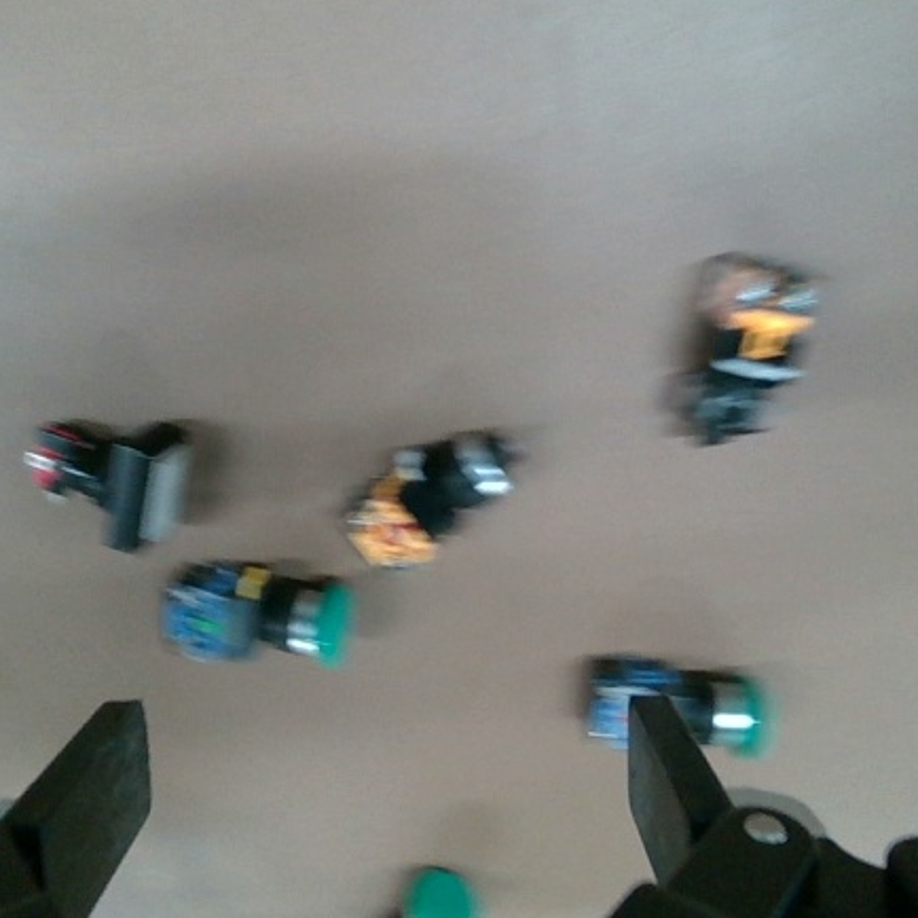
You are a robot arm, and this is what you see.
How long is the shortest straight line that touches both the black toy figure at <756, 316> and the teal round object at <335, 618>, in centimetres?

17

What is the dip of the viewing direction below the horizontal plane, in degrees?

68

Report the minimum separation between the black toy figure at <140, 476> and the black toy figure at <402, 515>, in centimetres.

7

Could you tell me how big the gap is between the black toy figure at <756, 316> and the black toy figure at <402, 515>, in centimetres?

7

